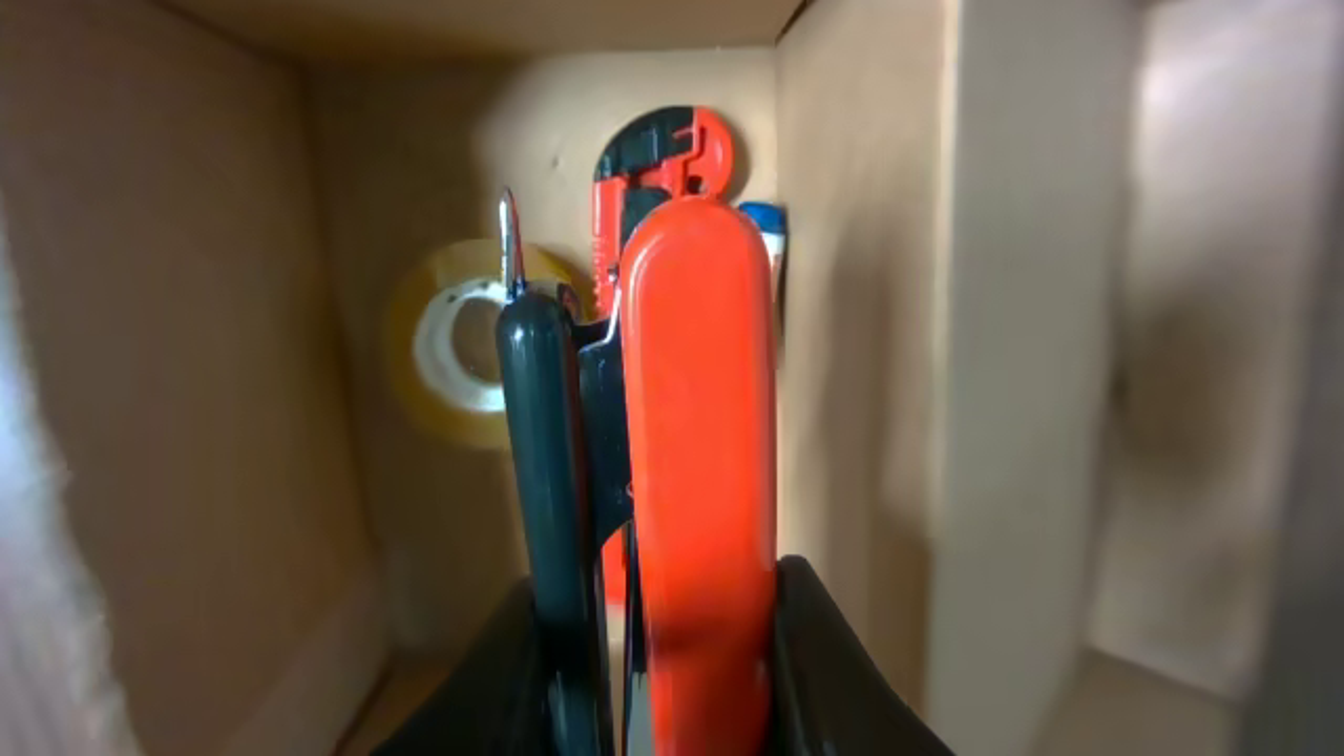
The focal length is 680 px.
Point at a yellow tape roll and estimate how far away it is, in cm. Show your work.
Location: (446, 303)
Edge pixels: (441, 251), (446, 440)
Apparent size = sqrt((446 - 441)^2 + (440 - 251)^2) = 189 px
Real size: about 5.5 cm
Distance = focal length * real size / apparent size = 680 * 5.5 / 189 = 19.8 cm
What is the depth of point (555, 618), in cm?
7.5
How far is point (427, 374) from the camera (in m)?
0.201
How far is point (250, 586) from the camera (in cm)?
16.6
